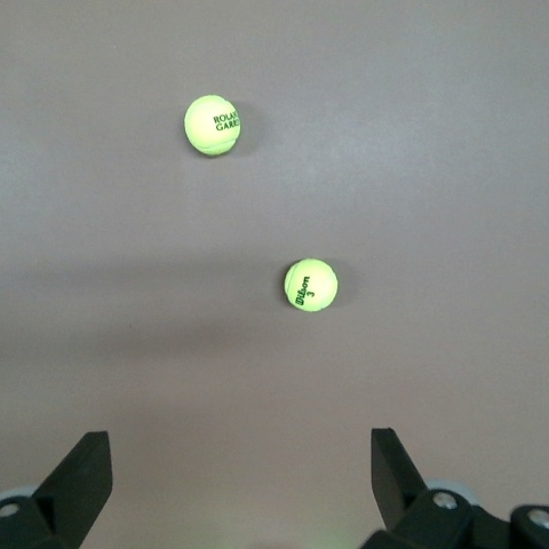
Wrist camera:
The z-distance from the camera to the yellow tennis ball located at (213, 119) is 20 in.
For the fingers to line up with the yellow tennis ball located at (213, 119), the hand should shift 2 in to the left.
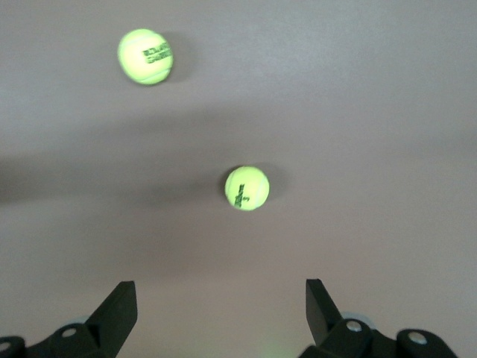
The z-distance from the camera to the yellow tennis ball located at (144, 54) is 14 in.
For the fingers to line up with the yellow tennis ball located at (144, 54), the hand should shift 4 in to the left.
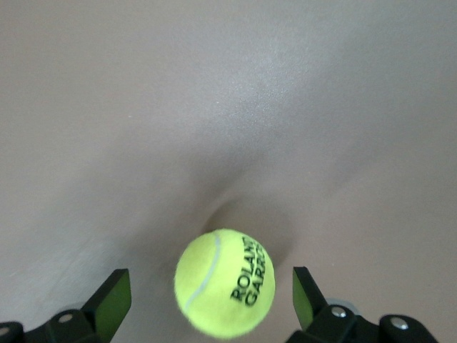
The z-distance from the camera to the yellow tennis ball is 7 in.
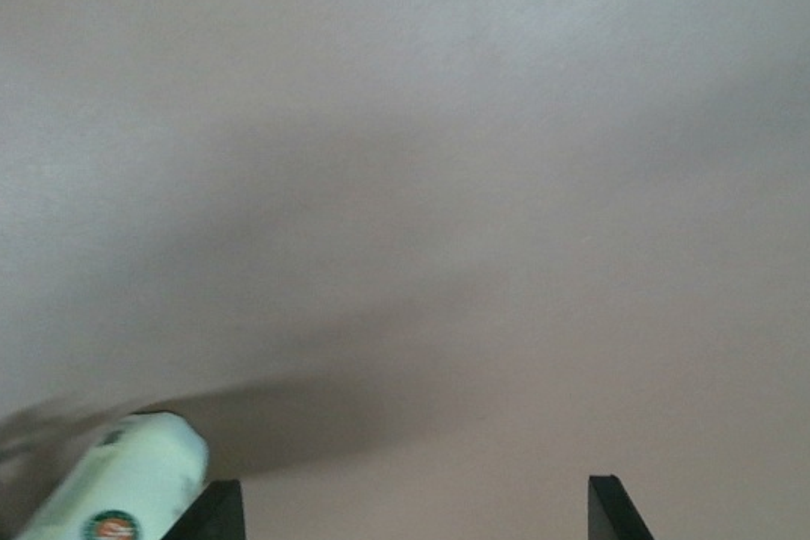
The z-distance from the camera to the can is 13 in.
